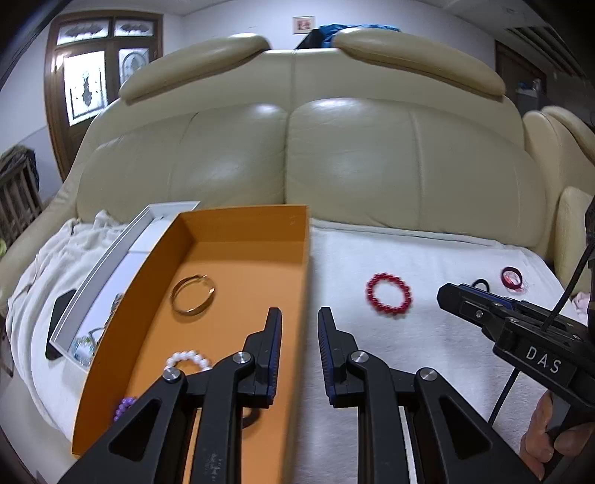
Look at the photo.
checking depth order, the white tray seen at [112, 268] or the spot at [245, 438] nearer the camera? spot at [245, 438]
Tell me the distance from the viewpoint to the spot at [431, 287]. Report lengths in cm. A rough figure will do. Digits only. 26
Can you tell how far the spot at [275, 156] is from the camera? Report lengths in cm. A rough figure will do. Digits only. 41
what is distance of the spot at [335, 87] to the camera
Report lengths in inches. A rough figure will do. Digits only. 17
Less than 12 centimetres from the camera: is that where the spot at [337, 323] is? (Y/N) N.
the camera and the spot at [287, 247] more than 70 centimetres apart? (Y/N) N.
